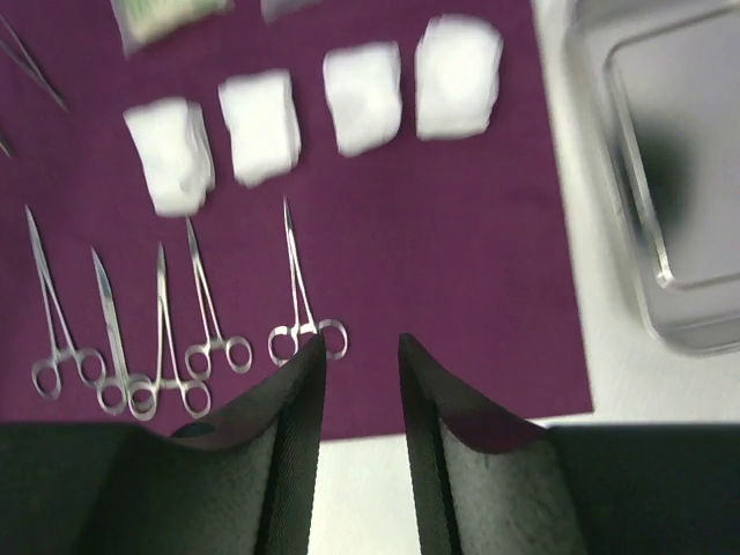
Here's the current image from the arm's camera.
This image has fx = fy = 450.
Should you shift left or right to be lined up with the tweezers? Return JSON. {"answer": "left"}
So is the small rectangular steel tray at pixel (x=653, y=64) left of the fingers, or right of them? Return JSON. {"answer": "right"}
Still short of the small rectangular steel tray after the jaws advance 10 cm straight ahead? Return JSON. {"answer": true}
